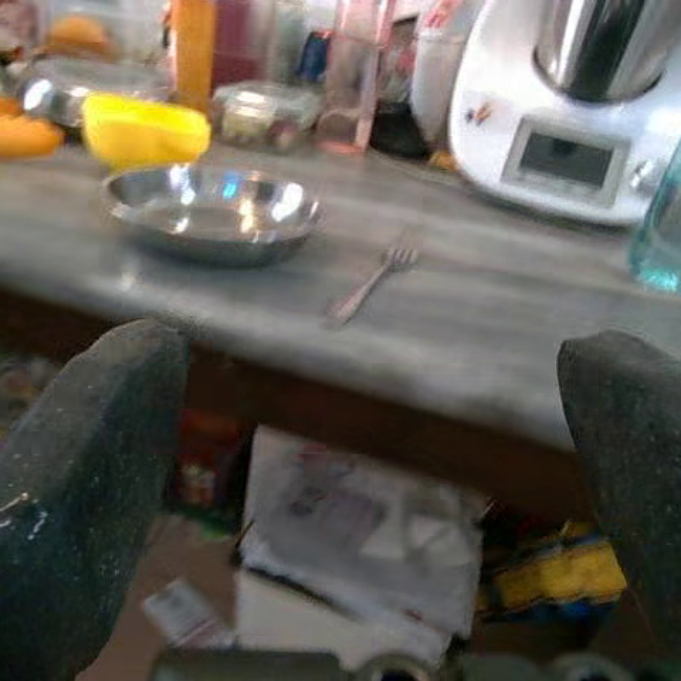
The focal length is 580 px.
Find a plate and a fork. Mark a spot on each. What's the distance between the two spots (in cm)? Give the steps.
Plate: at (212, 214), depth ~ 44.7 cm
Fork: at (369, 284), depth ~ 39.2 cm
Difference across the image ~ 13.2 cm
Depth difference = 44.7 - 39.2 = 5.5 cm
Straight-line distance = sqrt(difference across the image**2 + depth difference**2) = sqrt(13.2**2 + 5.5**2) = 14.3 cm
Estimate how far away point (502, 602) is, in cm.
86.6
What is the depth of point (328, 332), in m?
0.33
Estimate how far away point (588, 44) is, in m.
0.62
